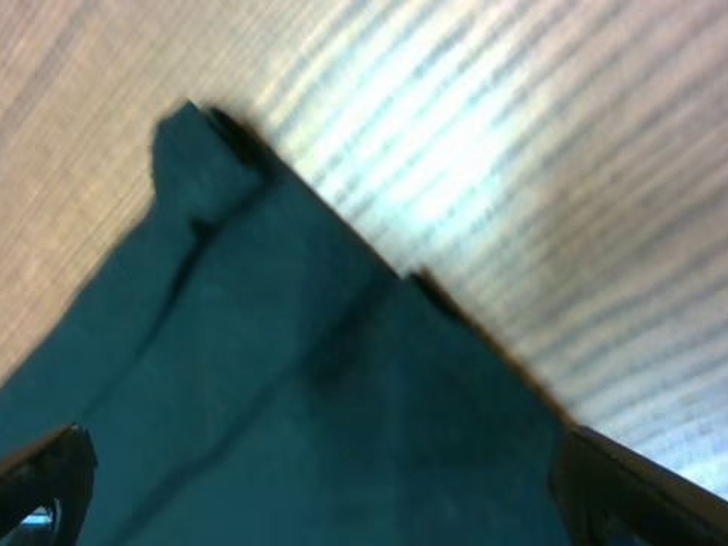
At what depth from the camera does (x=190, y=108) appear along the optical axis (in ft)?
0.52

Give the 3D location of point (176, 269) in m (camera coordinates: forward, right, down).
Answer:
(0.195, -0.076, -0.002)

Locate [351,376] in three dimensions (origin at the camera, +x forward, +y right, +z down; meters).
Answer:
(0.185, -0.005, 0.039)

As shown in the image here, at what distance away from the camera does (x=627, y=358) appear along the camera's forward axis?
16.1cm

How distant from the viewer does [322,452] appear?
193mm

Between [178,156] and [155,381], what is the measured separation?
0.10 m

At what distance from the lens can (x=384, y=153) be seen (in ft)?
0.55

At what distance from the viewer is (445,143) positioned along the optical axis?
0.16 m

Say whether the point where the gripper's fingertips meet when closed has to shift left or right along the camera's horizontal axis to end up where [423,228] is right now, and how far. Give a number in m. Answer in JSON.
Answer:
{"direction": "right", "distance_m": 0.028}

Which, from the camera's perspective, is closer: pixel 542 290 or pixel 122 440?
pixel 542 290

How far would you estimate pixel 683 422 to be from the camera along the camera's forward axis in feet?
0.53

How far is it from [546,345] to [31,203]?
22.3 cm

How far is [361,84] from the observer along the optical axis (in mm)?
166

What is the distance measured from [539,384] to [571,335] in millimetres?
19

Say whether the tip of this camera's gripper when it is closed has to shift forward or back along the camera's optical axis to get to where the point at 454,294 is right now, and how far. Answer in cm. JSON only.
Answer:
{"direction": "forward", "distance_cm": 7.6}

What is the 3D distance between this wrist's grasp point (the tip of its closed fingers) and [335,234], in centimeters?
9.4

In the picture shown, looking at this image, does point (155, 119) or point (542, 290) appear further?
point (155, 119)

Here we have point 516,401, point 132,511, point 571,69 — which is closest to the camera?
point 571,69

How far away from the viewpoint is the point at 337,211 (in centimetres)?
17.6

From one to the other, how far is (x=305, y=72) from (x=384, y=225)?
0.197ft

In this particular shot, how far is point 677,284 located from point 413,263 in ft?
0.26

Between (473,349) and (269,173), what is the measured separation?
0.313 feet

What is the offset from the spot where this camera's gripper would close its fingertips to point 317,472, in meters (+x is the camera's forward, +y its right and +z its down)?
(0.101, -0.010, 0.045)

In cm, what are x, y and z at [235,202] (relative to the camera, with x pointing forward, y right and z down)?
(16.5, -4.4, -2.4)

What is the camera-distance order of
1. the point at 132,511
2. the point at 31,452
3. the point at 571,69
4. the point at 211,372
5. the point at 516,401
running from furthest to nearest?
the point at 132,511
the point at 211,372
the point at 516,401
the point at 571,69
the point at 31,452

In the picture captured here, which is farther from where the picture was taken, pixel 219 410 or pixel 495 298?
pixel 219 410

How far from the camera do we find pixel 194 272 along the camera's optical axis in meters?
0.19
